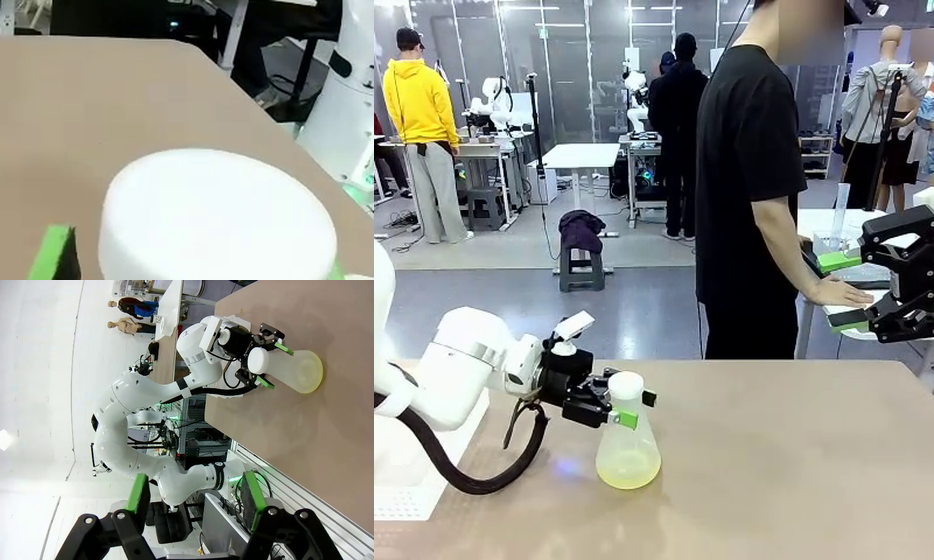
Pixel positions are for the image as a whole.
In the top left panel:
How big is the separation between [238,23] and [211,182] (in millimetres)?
1851

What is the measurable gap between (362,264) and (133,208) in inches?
11.61

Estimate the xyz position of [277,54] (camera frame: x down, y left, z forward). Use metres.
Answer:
(-0.567, -0.607, 3.089)

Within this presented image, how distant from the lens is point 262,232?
0.358 ft

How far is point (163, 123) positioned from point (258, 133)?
0.103m

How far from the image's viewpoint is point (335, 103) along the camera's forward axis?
2.187 ft

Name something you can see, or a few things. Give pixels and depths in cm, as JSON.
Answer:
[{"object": "cap", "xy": [215, 246], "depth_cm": 10.3}]

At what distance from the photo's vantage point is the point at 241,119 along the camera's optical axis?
0.530 m

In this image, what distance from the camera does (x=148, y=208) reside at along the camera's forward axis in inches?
4.43

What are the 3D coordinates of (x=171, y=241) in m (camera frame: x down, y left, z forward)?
(0.022, 0.003, 0.103)

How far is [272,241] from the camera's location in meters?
0.107

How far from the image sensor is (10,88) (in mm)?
495

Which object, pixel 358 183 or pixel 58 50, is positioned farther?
pixel 358 183

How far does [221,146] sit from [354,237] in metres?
0.161

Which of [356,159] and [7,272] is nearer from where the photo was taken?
[7,272]

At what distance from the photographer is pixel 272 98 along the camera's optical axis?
2828 mm

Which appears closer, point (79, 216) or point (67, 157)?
point (79, 216)

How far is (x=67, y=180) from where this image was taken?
0.381 meters
